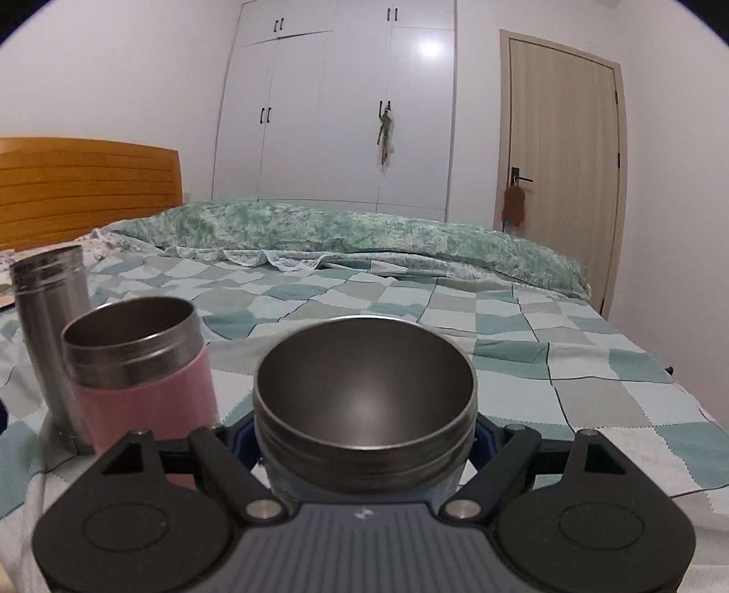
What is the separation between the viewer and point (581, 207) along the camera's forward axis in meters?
1.741

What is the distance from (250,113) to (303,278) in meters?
2.037

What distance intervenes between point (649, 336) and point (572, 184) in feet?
3.413

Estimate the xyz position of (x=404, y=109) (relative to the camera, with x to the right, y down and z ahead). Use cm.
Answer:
(23.4, -138.3, 180.2)

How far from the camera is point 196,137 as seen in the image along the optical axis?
1900 mm

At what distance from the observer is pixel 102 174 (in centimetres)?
117.9

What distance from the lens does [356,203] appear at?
80.91 inches

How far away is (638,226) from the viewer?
1.535 m

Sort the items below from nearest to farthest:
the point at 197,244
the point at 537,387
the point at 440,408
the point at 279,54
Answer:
the point at 440,408 < the point at 537,387 < the point at 197,244 < the point at 279,54

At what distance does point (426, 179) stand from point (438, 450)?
2.093m

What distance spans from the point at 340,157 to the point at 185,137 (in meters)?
1.109

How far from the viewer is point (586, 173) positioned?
166.1 centimetres

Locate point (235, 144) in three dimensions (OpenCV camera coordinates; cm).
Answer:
(-97.1, -136.2, 209.8)

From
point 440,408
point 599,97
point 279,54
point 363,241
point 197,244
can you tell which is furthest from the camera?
point 279,54

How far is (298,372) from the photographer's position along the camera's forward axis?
0.128 m

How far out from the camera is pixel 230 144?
2108mm

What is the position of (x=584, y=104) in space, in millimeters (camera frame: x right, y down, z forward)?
(1426, -1469, 1503)

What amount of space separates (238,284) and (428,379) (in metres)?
0.656

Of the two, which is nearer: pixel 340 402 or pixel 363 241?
pixel 340 402

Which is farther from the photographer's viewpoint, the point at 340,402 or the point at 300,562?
the point at 340,402

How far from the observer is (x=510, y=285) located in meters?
0.806

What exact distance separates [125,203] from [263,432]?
1.927m

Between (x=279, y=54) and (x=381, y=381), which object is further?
(x=279, y=54)
